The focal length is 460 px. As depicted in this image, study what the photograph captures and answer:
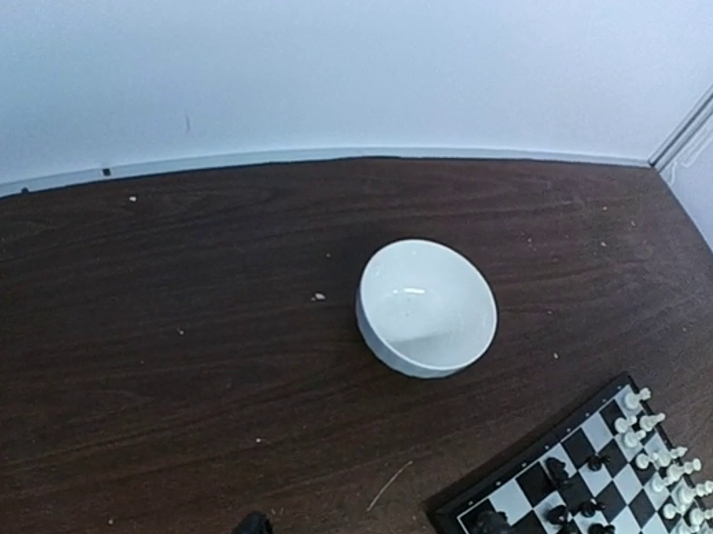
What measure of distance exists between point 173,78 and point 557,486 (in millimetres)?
515

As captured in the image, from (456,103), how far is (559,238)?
0.216 meters

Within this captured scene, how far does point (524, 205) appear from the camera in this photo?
57.4 centimetres

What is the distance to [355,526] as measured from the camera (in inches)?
12.14

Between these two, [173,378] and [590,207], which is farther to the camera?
[590,207]

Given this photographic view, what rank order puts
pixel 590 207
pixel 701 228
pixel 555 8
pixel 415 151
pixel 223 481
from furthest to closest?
1. pixel 701 228
2. pixel 590 207
3. pixel 415 151
4. pixel 555 8
5. pixel 223 481

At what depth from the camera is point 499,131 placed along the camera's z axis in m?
0.618

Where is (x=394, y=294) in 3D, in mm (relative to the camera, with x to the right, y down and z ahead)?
(34, 24, 407)

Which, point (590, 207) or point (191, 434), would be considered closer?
point (191, 434)

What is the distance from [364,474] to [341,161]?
0.344 m

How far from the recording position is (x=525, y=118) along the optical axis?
0.613 meters

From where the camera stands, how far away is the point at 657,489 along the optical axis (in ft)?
1.181

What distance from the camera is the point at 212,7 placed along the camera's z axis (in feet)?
1.173

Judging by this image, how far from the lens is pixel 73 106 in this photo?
0.378 metres

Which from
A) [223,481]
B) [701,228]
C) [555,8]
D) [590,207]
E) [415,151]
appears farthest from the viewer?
[701,228]

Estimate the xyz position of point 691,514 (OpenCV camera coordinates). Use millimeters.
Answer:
(354, 255, 349)

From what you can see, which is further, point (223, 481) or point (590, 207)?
point (590, 207)

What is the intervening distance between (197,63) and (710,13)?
73.6 cm

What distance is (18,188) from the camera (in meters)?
0.403

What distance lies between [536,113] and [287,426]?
537 mm

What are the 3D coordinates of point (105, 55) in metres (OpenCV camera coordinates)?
(-0.229, -0.195, 0.352)

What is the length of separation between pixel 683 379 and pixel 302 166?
0.542m

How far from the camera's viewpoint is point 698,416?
45.3 cm
